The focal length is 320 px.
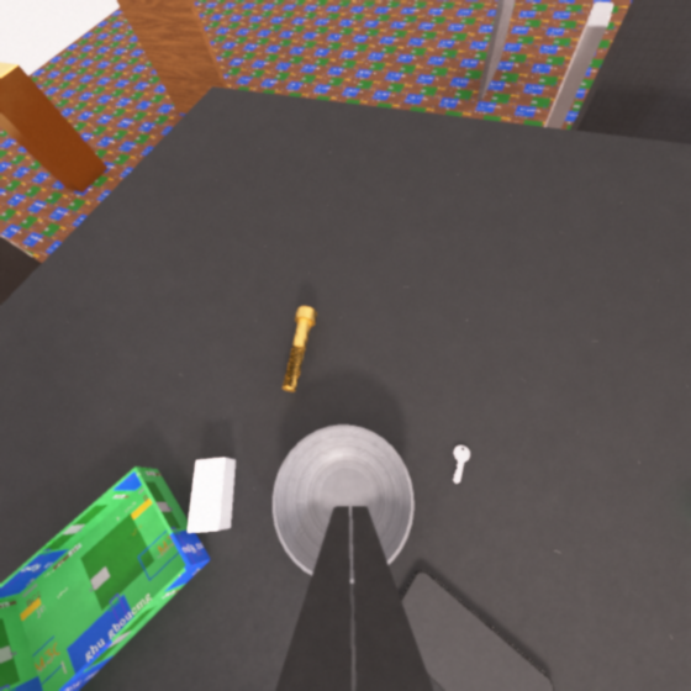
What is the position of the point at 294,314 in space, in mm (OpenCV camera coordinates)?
(-81, -50, 510)

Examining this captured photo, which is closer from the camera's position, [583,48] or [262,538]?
[262,538]

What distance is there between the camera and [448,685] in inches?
11.84

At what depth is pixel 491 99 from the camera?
2.03 metres

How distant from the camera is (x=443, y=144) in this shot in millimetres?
632

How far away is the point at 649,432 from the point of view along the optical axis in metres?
0.37

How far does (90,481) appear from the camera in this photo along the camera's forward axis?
0.44 m

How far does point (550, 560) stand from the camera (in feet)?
1.10

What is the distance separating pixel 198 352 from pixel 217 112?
0.66 metres

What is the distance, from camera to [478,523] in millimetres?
359

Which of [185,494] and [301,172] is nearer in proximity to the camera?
[185,494]

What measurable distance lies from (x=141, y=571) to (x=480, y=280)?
59.0 cm

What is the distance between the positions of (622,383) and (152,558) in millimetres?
615

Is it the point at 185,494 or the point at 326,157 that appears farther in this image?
the point at 326,157

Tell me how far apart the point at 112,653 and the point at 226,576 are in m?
0.13

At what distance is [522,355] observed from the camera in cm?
43.2

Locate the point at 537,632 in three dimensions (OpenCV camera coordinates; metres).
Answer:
(0.188, 0.281, 0.314)

